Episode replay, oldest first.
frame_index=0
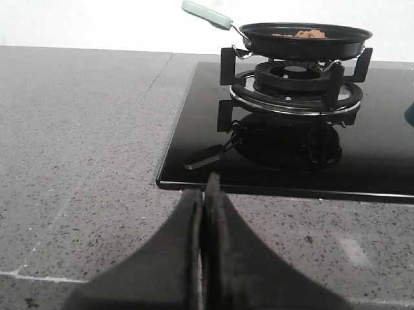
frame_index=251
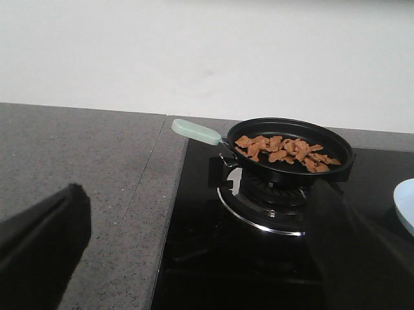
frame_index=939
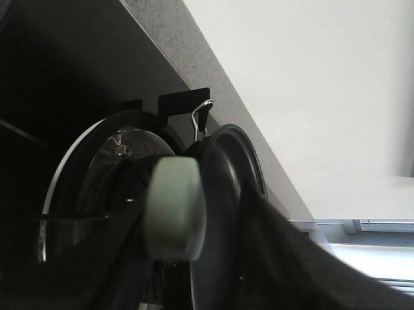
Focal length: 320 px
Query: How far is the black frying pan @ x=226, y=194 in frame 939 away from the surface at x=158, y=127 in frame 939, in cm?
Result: Around 8.3 cm
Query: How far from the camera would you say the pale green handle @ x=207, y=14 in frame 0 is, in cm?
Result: Around 37.7 cm
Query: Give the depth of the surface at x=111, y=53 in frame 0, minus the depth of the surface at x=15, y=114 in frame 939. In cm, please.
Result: 49.8 cm
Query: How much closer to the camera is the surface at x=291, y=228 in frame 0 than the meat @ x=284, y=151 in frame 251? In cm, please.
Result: 22.6 cm
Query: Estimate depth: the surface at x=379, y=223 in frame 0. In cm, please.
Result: Around 21.9 cm
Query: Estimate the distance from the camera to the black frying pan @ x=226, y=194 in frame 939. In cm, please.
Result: Around 27.3 cm
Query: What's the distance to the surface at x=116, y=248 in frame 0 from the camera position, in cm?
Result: Around 19.2 cm
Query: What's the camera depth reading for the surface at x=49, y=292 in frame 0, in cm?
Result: Around 17.0 cm
